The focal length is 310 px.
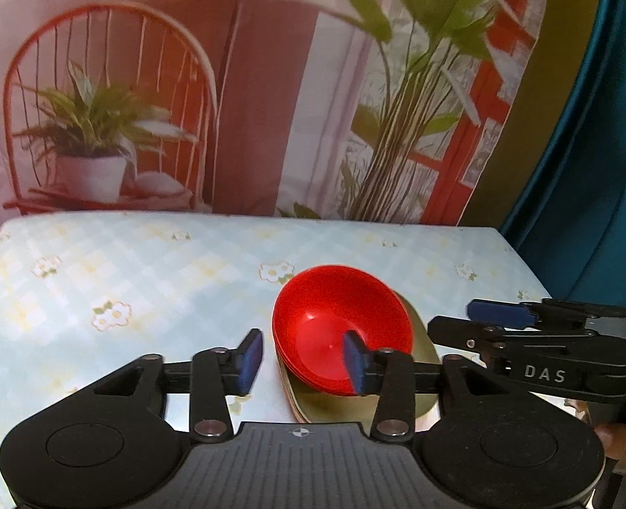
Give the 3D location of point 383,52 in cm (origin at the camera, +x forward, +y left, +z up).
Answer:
(37.6, -10.5, 29.6)

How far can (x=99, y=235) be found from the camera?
1.149 ft

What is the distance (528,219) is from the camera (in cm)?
66.1

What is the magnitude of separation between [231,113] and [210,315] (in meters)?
0.29

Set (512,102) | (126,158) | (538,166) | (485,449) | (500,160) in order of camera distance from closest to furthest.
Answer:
(485,449) < (126,158) < (512,102) < (500,160) < (538,166)

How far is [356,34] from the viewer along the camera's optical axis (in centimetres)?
35.4

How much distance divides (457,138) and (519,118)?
19.3 centimetres

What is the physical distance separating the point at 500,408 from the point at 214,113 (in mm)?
459

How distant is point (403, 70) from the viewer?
39.8 cm

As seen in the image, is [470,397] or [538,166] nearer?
[470,397]

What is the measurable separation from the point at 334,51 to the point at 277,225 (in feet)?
0.89

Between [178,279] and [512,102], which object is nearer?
[178,279]

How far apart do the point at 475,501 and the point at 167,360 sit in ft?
0.92

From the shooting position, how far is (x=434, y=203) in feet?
1.88

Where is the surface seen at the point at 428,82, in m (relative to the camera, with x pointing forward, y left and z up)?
(0.410, -0.184, 0.270)

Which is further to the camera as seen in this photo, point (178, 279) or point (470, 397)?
point (178, 279)

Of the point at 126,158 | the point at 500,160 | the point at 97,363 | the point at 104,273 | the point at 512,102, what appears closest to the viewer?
the point at 97,363

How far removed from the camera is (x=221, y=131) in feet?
1.40

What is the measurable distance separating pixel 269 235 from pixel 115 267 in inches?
8.38

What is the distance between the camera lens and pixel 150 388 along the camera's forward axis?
7.1 centimetres

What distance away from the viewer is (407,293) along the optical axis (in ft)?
1.30

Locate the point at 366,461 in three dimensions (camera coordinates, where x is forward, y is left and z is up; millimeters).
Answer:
(50, -11, -40)

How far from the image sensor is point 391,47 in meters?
0.37
